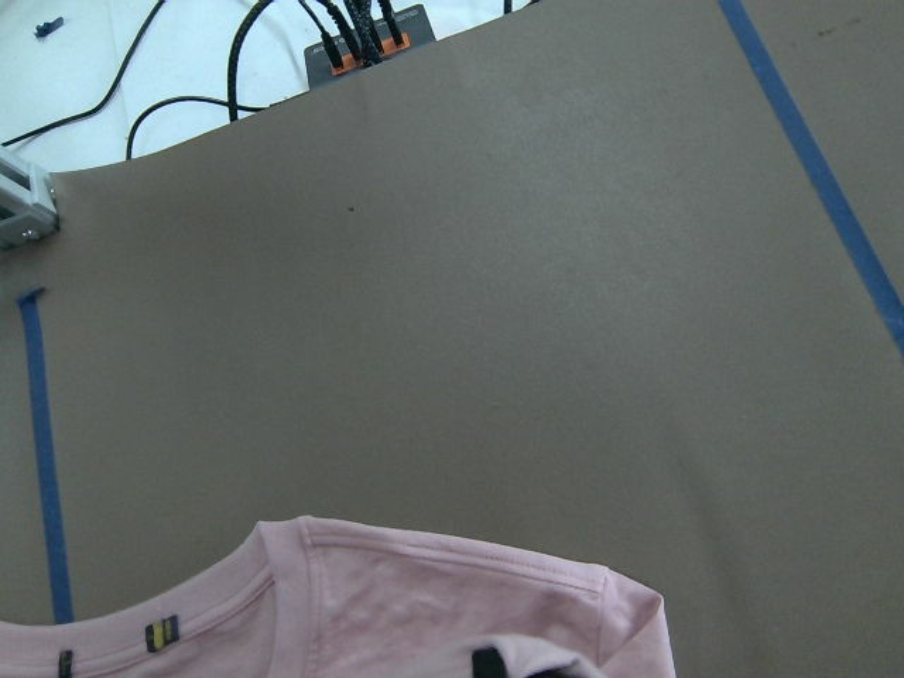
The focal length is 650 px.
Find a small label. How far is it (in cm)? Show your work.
Pixel: (161, 634)
Edges: (145, 640), (179, 629)
Size in pixels = √((179 - 145)² + (640 - 629)²) = 36 px
Actual size ≈ 1.7 cm
Depth = focal length × actual size / size in pixels = 650 × 1.7 / 36 = 30.7 cm
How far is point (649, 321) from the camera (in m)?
0.30
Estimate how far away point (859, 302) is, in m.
0.28
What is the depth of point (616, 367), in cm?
29.3
